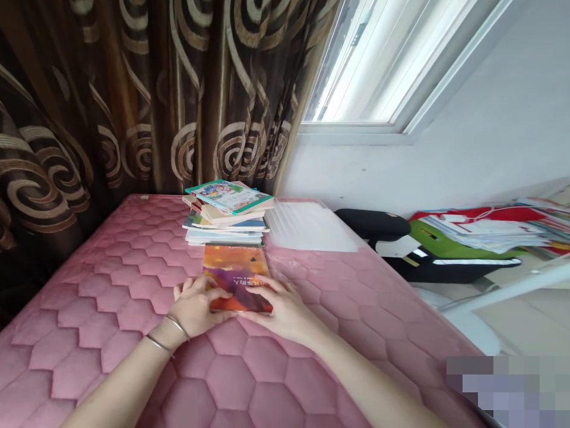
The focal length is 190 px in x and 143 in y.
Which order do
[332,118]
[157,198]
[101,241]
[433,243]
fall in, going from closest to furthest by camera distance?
[101,241]
[157,198]
[332,118]
[433,243]

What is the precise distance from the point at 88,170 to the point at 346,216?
1.073 metres

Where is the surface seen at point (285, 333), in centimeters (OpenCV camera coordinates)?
(-0.2, 24.0, 31.0)

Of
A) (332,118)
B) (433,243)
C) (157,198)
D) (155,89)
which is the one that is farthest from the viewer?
(433,243)

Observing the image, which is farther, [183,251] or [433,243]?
[433,243]

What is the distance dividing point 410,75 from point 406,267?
1265 millimetres

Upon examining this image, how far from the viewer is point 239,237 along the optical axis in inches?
20.83

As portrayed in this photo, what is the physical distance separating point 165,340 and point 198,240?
1.001 ft

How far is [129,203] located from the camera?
0.561 m

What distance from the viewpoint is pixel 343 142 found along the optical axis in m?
0.959

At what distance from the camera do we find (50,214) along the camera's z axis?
0.768 feet

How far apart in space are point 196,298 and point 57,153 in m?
0.476

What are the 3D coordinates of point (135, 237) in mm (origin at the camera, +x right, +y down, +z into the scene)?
(-419, 94, 435)

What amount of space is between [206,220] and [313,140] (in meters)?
0.685

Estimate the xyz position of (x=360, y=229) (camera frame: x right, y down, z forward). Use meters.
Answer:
(0.311, 0.096, 1.079)

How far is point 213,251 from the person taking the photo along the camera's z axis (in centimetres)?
44.9

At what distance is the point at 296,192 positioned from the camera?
107.4 centimetres

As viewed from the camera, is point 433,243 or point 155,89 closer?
point 155,89

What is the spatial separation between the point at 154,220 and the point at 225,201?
28.5 cm

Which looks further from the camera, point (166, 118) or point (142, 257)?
point (166, 118)

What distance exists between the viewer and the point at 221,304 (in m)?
0.339

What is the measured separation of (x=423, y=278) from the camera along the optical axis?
1.555 meters

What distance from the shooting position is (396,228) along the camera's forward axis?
114.3 centimetres
